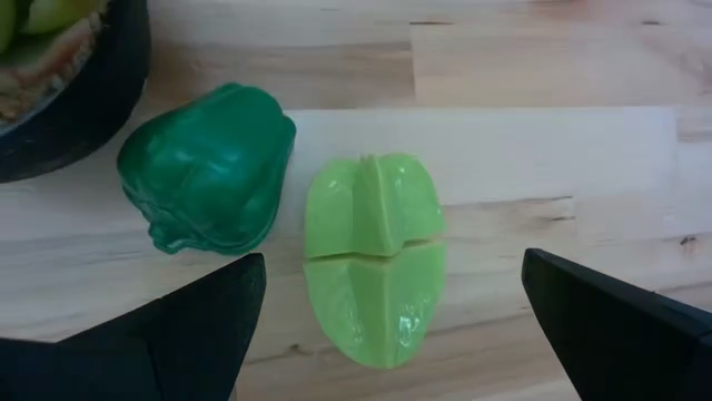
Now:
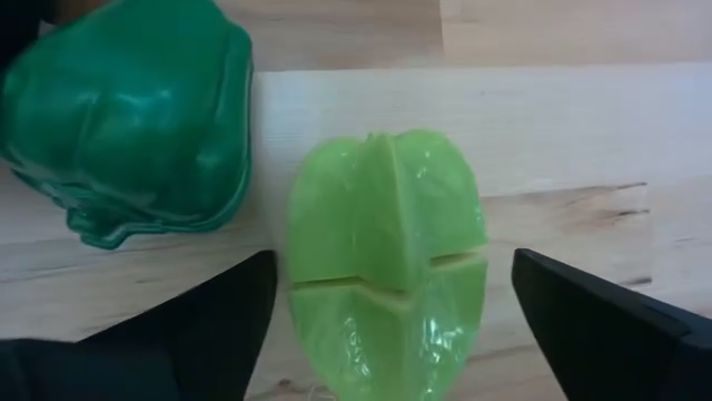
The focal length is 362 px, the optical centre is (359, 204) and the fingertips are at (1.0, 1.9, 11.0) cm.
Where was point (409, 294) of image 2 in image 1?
[388, 260]
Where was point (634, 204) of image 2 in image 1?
[564, 212]
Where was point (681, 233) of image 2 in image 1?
[602, 235]
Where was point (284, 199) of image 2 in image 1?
[302, 200]
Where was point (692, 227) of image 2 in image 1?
[609, 230]
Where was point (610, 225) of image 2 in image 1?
[546, 228]
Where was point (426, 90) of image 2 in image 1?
[404, 125]
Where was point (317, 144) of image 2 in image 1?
[324, 164]
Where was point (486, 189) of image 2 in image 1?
[450, 199]
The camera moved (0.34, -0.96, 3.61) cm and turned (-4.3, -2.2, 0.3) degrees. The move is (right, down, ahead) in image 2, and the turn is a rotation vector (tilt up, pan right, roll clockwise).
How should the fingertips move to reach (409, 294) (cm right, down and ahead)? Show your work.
Same point in image 1: (388, 260)
Lens distortion: small
Corrected for the turn = (388, 260) rotated by (4.3, 2.2, -0.3) degrees = (402, 232)
Parallax in y = 232 − 294 = -62 px
Pixels from centre = 232 − 204 = 28 px
Depth = (focal length × move down − pixels from centre × move ahead) / parallax = (362 × (-0.96) − 28 × 3.61) / (-62) = (-347.52 − 101.08) / (-62) = -448.6 / (-62) = 7.2 cm
Right of the camera = (x − centre x) × depth / focal length = (409 − 359) × 7.2 / 362 = 1.0 cm
Down from the camera = (y − centre y) × depth / focal length = (294 − 204) × 7.2 / 362 = 1.8 cm
Offset = (right, down, depth) − fingertips = (1.0, 1.8, 7.2) − (1.0, 1.9, 11.0) = (0.0, -0.1, -3.8) cm
Between the fingers? maybe
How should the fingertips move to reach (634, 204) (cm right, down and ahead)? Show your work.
Same point in image 1: (564, 212)
Lens distortion: small
Corrected for the turn = (564, 212) rotated by (4.3, 2.2, -0.3) degrees = (583, 184)
Parallax in x = 583 − 634 = -51 px
Pixels from centre = 583 − 359 = 224 px
Depth = (focal length × move right − pixels from centre × move ahead) / parallax = (362 × 0.34 − 224 × 3.61) / (-51) = (123.08 − 808.64) / (-51) = -685.56 / (-51) = 13.4 cm
Right of the camera = (x − centre x) × depth / focal length = (634 − 359) × 13.4 / 362 = 10.2 cm
Down from the camera = (y − centre y) × depth / focal length = (204 − 204) × 13.4 / 362 = 0.0 cm
Offset = (right, down, depth) − fingertips = (10.2, 0.0, 13.4) − (1.0, 1.9, 11.0) = (9.2, -1.9, 2.4) cm
Between the fingers? no
